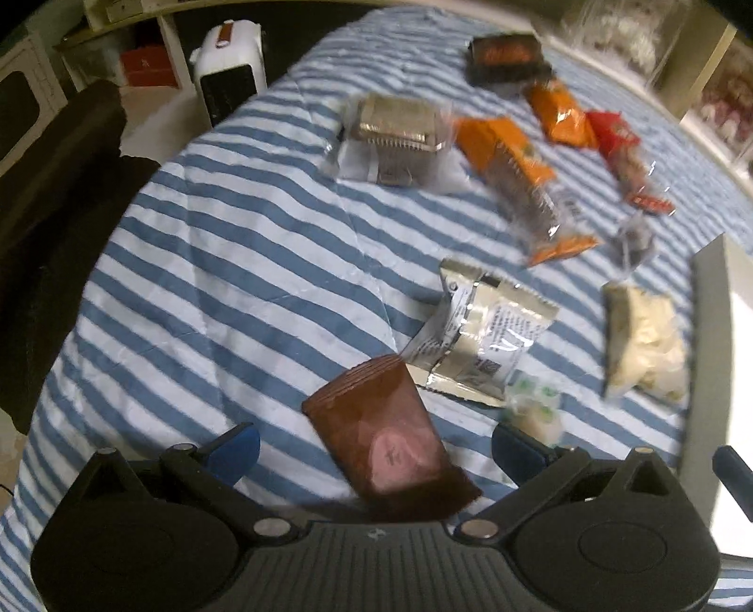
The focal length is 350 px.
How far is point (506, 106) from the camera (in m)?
0.26
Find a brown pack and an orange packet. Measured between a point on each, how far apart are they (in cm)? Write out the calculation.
Brown pack: at (370, 415), depth ≈ 16.8 cm
Orange packet: at (563, 120), depth ≈ 23.8 cm
Difference in the image plane ≈ 29.5 cm
Depth difference = 23.8 − 16.8 = 7.0 cm
Distance = √(difference in the image plane² + depth difference²) = √(29.5² + 7.0²) = 30.3 cm
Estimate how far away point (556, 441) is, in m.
0.17
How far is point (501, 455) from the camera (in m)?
0.13
